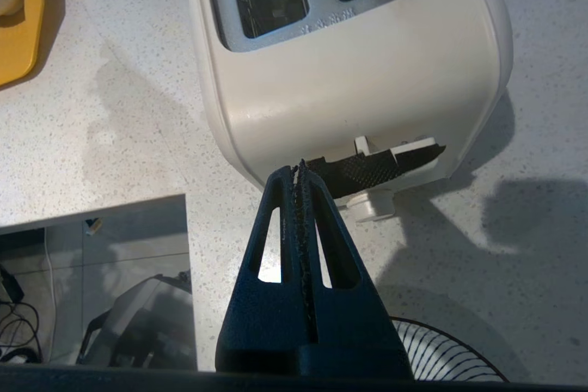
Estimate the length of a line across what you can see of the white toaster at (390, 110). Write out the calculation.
Real size ≈ 12.3 cm
Endpoints: (206, 110), (491, 110)
Size in pixels = 491 − 206 = 285 px
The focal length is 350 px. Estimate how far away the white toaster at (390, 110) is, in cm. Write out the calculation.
Distance = focal length × real size / size in pixels = 350 × 12.3 / 285 = 15.1 cm
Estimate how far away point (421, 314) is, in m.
0.264
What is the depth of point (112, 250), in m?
1.376
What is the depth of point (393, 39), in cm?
13.5
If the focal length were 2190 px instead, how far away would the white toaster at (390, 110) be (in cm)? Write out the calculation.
Distance = focal length × real size / size in pixels = 2190 × 12.3 / 285 = 94.5 cm
